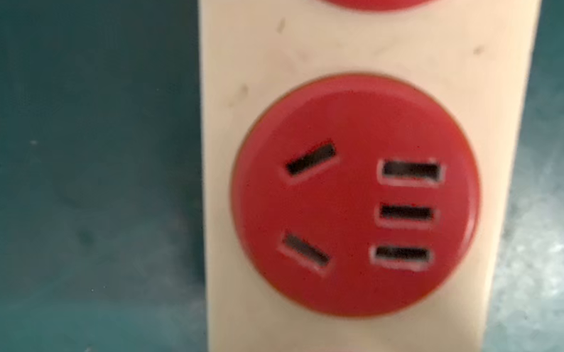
Prompt: What's the z-distance of point [334, 8] from the camera, in mm?
Response: 62

Prompt: quick check: point [36, 216] or point [263, 94] closer to cam?
Response: point [263, 94]

Prompt: Distance of point [266, 151] from the lens, in mm?
Response: 67

Prompt: Compute the norm of the vector from point [337, 53] to point [334, 8]. Measure in mm.
Response: 6

Prompt: Point [268, 163] and point [319, 8]: distance, in mm?
Response: 21

Prompt: Report the depth value at point [337, 53]. Measure in mm.
Response: 64

Prompt: What distance is point [319, 8] from the camera at, in mm?
Response: 62

